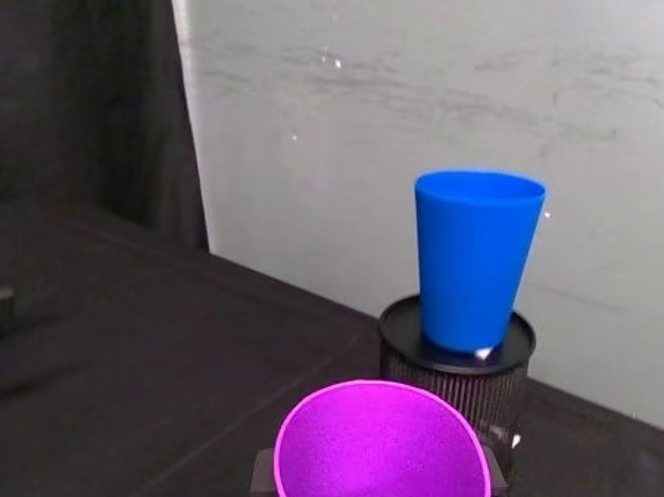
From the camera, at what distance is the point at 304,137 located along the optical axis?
90.0 centimetres

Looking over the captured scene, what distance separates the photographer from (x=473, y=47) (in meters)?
0.681

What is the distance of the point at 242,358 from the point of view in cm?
46.0

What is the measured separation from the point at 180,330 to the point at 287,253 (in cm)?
51.5

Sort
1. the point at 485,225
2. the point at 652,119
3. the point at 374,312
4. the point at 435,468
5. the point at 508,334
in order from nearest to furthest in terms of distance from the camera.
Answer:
the point at 435,468
the point at 485,225
the point at 508,334
the point at 652,119
the point at 374,312

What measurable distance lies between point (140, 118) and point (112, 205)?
0.147 meters

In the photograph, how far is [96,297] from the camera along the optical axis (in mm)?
550

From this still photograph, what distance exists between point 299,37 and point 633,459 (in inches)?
27.49

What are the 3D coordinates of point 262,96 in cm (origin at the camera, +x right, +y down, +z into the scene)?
(-11.0, -24.0, 93.4)

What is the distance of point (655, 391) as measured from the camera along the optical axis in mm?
651

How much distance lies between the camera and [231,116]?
997 millimetres

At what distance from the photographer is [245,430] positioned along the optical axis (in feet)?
1.237

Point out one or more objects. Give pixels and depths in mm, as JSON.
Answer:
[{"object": "short purple cup", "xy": [379, 494], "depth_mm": 169}, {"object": "tall blue cup", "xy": [476, 260], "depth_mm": 271}]

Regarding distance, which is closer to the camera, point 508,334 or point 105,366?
point 508,334

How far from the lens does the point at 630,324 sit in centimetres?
64.8

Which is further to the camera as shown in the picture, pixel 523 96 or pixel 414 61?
pixel 414 61

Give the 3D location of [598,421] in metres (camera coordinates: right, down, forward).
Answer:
(0.185, 0.120, 0.393)

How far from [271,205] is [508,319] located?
2.403 ft
